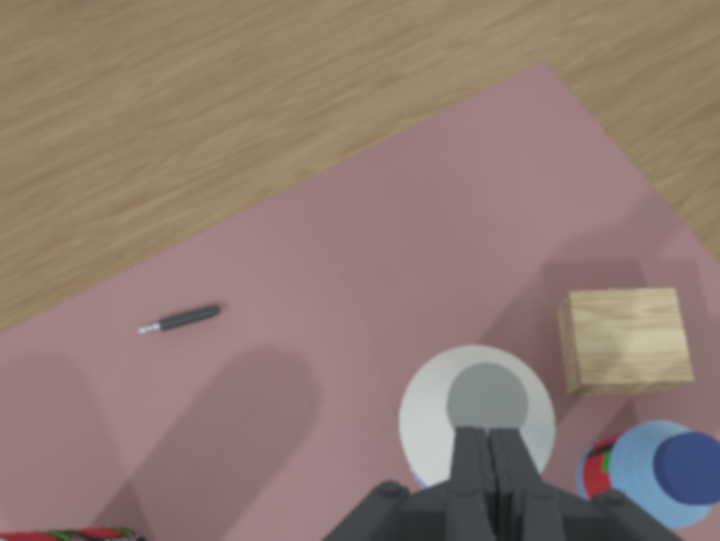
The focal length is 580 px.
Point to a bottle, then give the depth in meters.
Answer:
[472,404], 0.210 meters

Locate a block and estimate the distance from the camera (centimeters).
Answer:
[622,341], 33.3 centimeters

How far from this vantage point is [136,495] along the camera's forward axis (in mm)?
369

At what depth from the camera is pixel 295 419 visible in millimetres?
375

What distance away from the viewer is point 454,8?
1679 millimetres

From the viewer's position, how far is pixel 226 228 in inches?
17.04

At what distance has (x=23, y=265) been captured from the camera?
1.494m

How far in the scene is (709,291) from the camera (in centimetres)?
37.5

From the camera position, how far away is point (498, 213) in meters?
0.414

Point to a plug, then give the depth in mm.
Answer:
(184,319), 401 mm

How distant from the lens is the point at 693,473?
0.231 m

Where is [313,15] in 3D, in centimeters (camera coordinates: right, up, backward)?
(-12.7, 73.5, -171.6)

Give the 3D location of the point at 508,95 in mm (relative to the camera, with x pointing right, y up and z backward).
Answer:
(118, 139, -453)
